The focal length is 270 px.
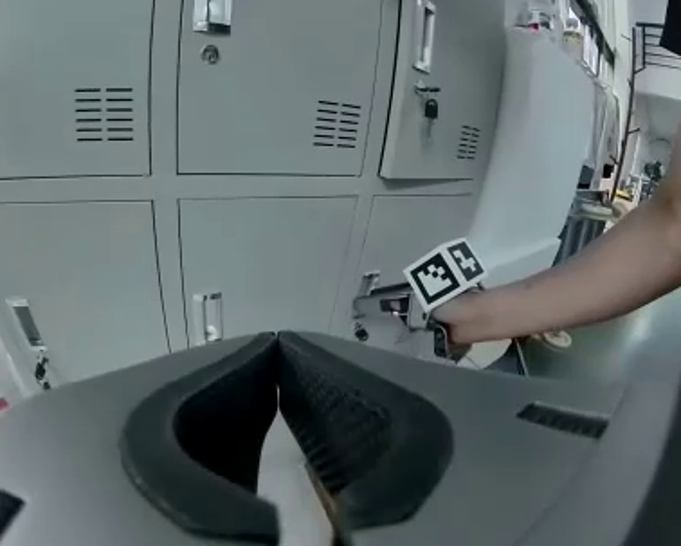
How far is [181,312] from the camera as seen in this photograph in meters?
0.362

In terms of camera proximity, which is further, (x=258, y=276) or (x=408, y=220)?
(x=408, y=220)

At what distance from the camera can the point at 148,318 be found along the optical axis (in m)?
0.340

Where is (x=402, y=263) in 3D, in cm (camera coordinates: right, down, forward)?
(12.3, -1.6, 55.4)

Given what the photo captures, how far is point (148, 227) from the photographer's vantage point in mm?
273

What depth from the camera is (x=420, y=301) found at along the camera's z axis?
386mm

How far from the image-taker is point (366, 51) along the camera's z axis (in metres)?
0.291

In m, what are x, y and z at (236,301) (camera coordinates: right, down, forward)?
(-0.156, 0.049, 0.402)

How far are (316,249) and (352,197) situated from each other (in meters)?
0.098

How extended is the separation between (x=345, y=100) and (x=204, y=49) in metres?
0.191

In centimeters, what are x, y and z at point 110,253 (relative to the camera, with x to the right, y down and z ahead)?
(-28.1, -1.0, 26.3)

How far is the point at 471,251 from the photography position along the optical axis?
389mm

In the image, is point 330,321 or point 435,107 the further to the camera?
point 330,321

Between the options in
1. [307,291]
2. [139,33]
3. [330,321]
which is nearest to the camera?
[139,33]

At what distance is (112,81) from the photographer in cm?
16.6

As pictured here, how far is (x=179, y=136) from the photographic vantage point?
0.236 metres

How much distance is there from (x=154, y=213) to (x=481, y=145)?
595 millimetres

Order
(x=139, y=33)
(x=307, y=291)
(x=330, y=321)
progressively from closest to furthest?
(x=139, y=33), (x=307, y=291), (x=330, y=321)

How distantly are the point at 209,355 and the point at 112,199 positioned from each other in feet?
0.929

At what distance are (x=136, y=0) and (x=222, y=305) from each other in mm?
415

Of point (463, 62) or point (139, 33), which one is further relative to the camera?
point (463, 62)

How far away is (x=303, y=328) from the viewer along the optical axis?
20.14 inches

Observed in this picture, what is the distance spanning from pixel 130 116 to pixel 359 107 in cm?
29.3
